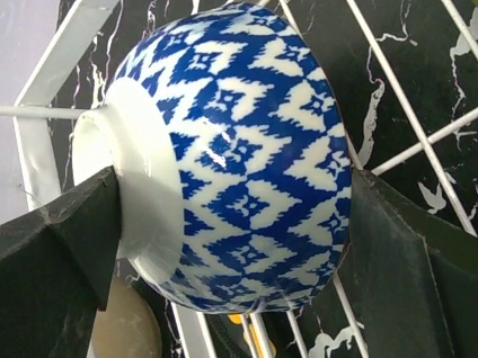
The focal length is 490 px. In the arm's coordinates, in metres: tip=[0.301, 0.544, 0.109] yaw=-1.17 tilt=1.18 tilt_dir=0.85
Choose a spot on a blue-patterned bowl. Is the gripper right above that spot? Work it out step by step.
Blue-patterned bowl: at (217, 130)
Spot straight below the gripper: (236, 180)
Error right in the picture: about 0.009 m, ignoring height (the point only appears left of the landing spot because of the viewpoint)
Error up in the picture: about 0.014 m
Picture right, in the arm's axes = (cos(yaw), sin(yaw)) = (cos(-1.17), sin(-1.17)) = (0.390, -0.921)
Picture up, in the arm's axes = (-sin(yaw), cos(yaw)) = (0.921, 0.390)
Move = error right * picture right + error up * picture up = 0.009 * (0.390, -0.921) + 0.014 * (0.921, 0.390) = (0.016, -0.003) m
Target = tip + move = (0.301, 0.544) + (0.016, -0.003) = (0.317, 0.541) m
Length of the move = sqrt(0.016^2 + (-0.003)^2) = 0.016 m
Lined up (within 0.02 m)? 0.016 < 0.02, so yes
